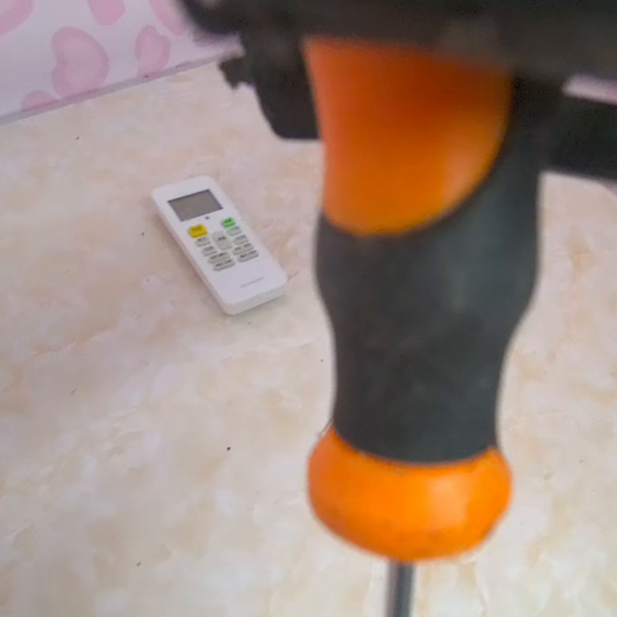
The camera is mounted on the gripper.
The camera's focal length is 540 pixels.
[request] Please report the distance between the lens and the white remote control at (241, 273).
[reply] 0.412 metres
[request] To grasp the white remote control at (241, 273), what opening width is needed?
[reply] 0.055 metres
